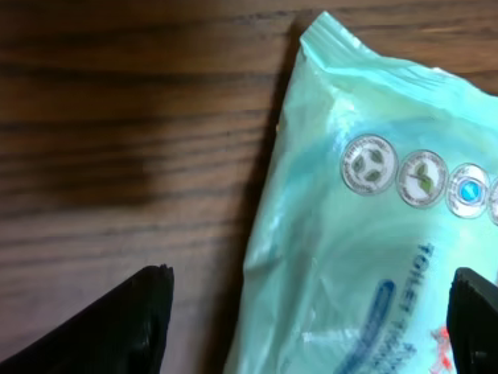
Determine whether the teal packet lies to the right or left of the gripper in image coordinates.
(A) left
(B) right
B
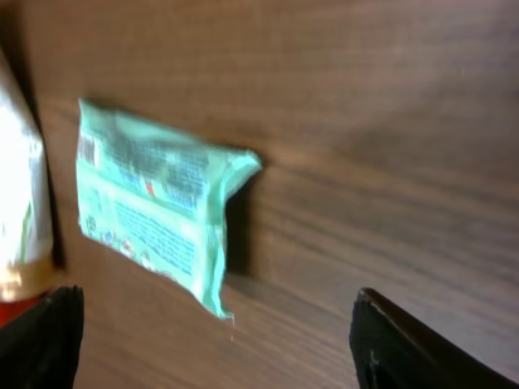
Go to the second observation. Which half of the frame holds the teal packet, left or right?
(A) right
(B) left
B
